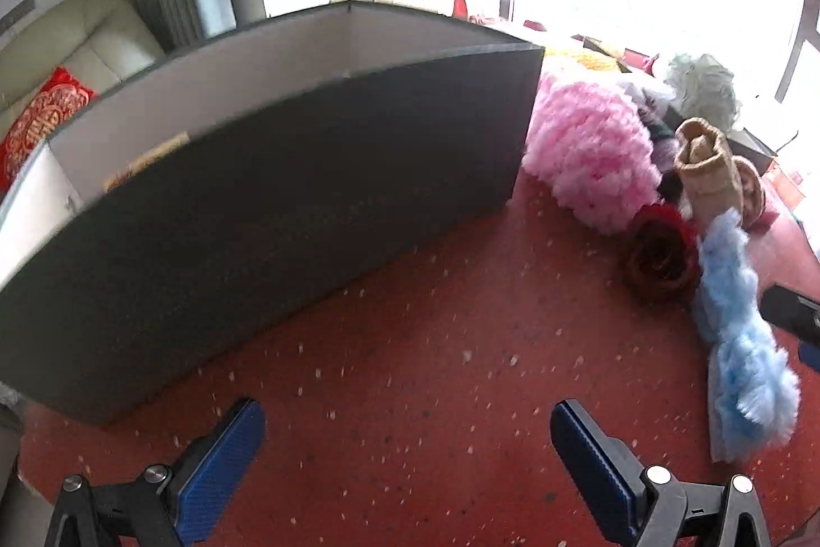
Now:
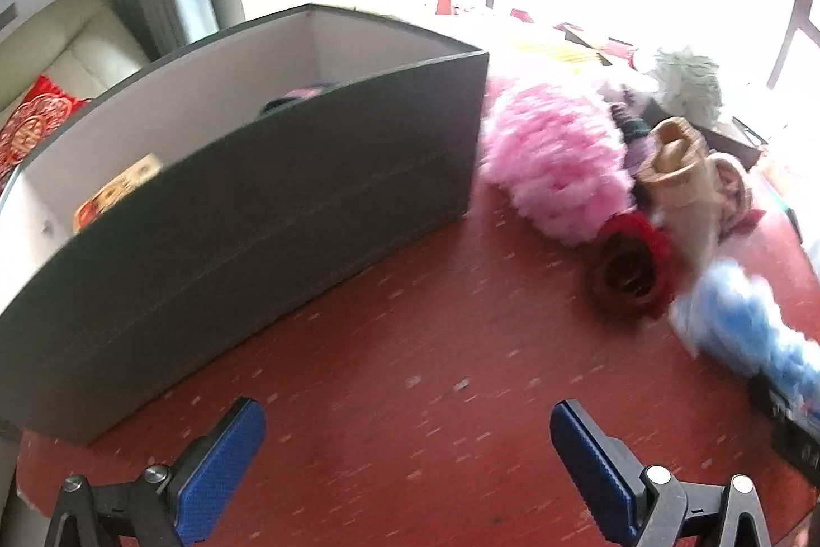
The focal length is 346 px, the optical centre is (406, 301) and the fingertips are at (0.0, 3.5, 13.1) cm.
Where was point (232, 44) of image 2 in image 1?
[265, 34]
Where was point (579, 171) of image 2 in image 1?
[616, 163]
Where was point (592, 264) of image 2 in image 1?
[627, 251]
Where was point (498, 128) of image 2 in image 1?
[537, 123]
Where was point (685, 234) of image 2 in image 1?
[710, 225]
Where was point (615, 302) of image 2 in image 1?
[649, 287]
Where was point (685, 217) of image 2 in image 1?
[710, 209]
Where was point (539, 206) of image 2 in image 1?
[578, 195]
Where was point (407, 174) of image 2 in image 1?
[451, 161]
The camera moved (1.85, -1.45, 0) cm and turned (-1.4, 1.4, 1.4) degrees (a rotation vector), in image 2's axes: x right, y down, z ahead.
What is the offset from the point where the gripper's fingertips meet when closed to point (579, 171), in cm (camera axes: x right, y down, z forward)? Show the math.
Same point in image 1: (616, 163)
Lens distortion: too large to triangulate
Depth ≈ 15.4 cm
Right of the camera ≈ 9.0 cm
Down from the camera ≈ -6.7 cm
Offset = (right, down, depth) - fingertips = (9.0, -6.7, 15.4) - (0.0, 3.5, 13.1) = (9.0, -10.2, 2.3) cm
Between the fingers? no
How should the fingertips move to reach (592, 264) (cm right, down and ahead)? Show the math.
Same point in image 1: (627, 251)
Lens distortion: too large to triangulate
Depth ≈ 16.7 cm
Right of the camera ≈ 10.1 cm
Down from the camera ≈ -2.0 cm
Offset = (right, down, depth) - fingertips = (10.1, -2.0, 16.7) - (0.0, 3.5, 13.1) = (10.1, -5.5, 3.6) cm
Between the fingers? no
